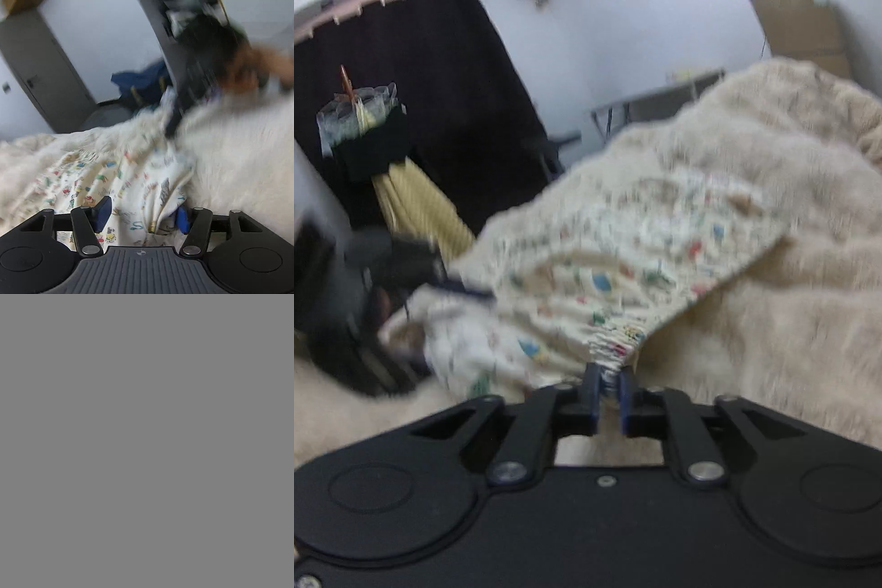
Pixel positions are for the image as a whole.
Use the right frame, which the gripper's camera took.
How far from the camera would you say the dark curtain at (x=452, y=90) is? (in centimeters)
I'd say 172.7 cm.
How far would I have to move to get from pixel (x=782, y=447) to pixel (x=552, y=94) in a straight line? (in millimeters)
Close to 3005 mm.
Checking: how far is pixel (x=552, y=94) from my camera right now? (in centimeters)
Close to 249.2 cm.
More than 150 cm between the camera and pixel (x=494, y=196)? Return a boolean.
true
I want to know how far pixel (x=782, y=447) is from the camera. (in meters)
Its depth is about 0.059 m.
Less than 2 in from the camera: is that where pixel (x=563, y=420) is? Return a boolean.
false
